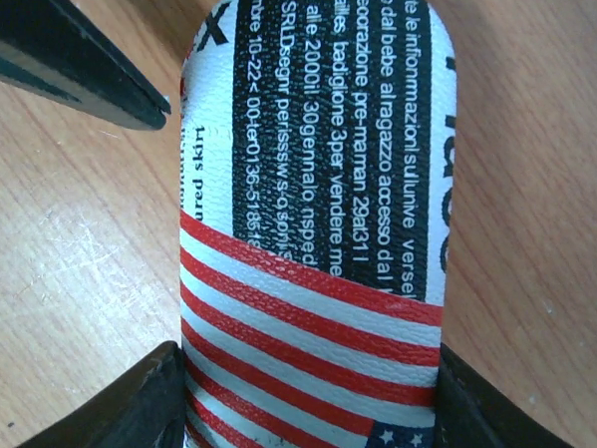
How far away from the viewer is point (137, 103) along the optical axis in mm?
72

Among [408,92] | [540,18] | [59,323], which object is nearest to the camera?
[408,92]

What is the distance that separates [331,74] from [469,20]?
0.056m

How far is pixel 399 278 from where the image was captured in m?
0.070

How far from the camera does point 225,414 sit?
80 millimetres

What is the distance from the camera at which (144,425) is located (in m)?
0.067

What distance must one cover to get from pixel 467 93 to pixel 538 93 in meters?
0.018

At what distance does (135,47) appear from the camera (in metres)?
0.107

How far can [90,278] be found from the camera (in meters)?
0.117

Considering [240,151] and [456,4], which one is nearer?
[240,151]

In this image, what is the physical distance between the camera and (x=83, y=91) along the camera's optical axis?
64mm

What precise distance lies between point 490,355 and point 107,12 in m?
0.145

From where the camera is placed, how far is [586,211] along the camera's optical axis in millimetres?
104

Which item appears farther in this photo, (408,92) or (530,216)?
(530,216)

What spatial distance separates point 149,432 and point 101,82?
6.1cm

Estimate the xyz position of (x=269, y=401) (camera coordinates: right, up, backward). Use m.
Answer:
(-0.006, -0.035, -0.076)

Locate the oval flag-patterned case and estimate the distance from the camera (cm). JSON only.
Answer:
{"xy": [312, 186], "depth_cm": 7.0}

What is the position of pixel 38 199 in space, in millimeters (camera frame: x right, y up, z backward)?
(-78, 7, -115)
